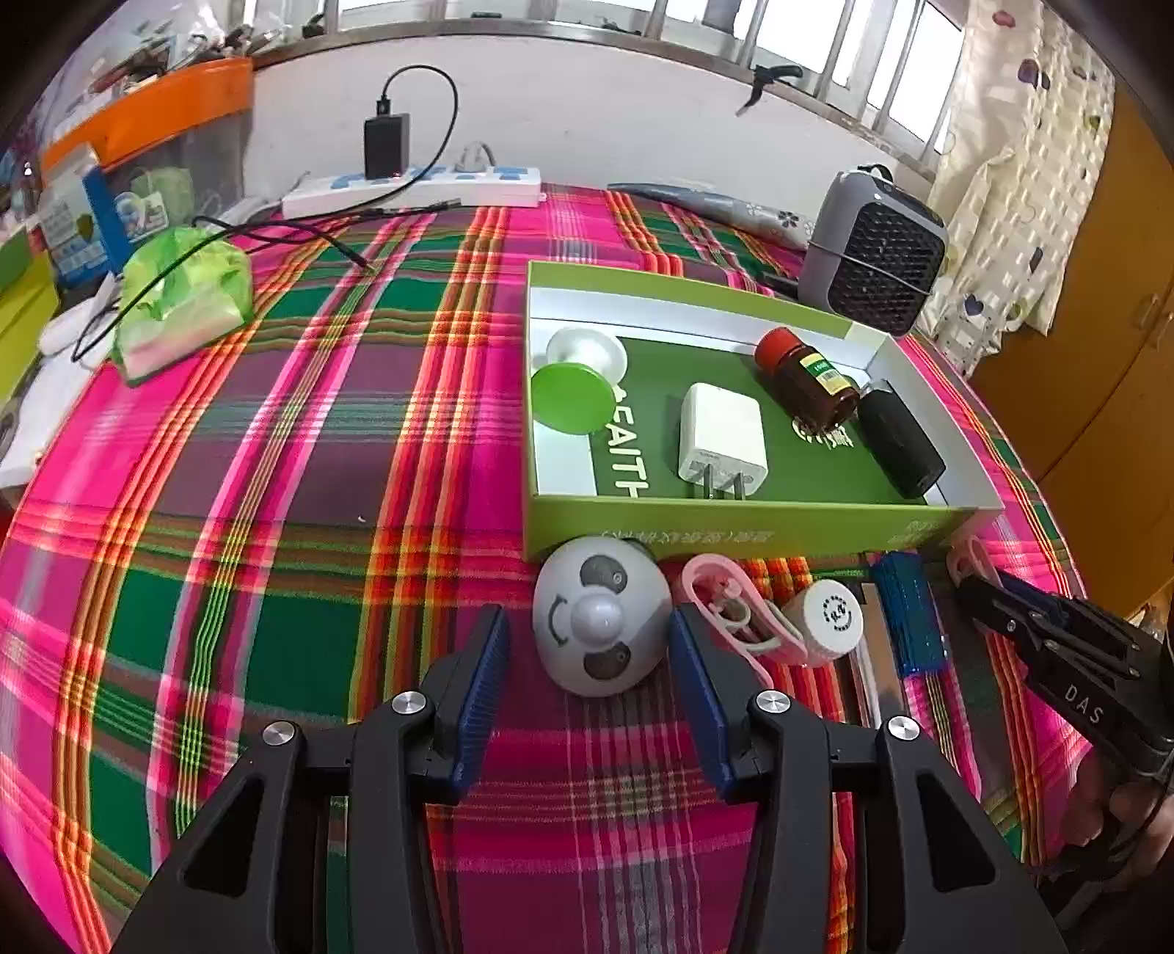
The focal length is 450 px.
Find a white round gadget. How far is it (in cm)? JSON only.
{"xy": [601, 594], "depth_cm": 11.5}
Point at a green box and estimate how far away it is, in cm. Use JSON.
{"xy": [682, 316], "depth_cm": 23.0}
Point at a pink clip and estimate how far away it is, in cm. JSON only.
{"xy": [711, 581], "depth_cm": 13.7}
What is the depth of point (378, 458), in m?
0.16
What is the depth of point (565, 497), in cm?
11.6
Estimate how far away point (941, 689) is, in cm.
13.4
